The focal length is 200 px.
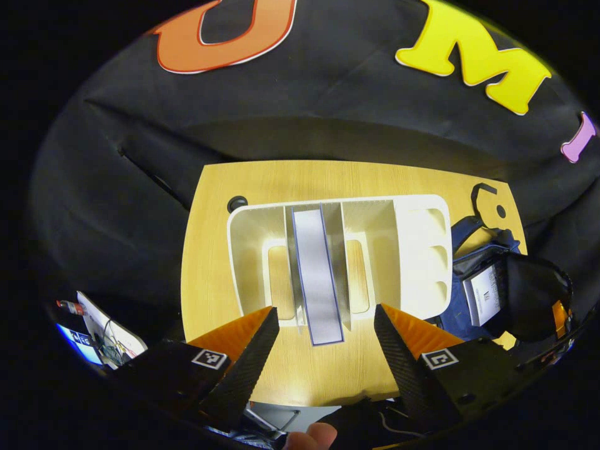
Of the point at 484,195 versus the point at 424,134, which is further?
the point at 484,195

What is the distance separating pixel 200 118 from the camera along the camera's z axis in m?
0.35

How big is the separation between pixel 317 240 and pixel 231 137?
384 mm

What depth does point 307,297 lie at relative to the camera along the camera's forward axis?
0.18m

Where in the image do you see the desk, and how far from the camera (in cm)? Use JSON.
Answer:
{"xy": [222, 207], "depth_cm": 46.4}

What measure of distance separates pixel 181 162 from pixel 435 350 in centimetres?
70.9

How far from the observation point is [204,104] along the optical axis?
307mm

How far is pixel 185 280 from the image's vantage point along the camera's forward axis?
40.5cm

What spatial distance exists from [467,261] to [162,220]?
0.98 meters

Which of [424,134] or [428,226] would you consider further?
[424,134]

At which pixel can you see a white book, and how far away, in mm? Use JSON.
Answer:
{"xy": [483, 294], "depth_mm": 306}

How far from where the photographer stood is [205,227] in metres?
0.45

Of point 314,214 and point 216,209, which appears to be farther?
point 216,209

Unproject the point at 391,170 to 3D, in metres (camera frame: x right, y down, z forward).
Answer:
(0.248, -0.174, 0.486)

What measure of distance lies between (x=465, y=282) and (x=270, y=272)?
0.47 m

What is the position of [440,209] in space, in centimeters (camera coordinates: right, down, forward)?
(22.4, -3.0, 25.8)

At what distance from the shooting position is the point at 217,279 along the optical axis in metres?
0.41

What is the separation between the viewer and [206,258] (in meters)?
0.42

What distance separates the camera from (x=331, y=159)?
0.49 metres

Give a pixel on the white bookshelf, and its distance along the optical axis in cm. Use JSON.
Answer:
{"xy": [247, 250], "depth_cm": 33.5}
